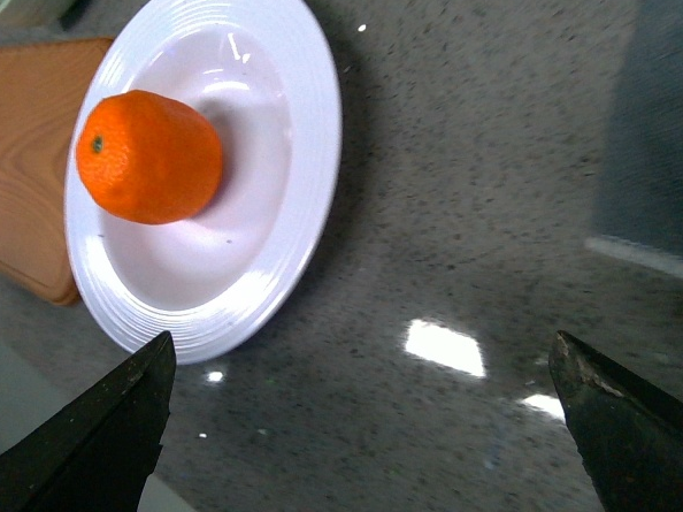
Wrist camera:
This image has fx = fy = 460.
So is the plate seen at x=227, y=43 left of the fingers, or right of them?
left

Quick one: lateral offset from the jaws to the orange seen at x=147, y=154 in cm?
left: 9.0 cm

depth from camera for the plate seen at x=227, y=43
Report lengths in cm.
26.6 cm

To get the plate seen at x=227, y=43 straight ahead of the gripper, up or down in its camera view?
up

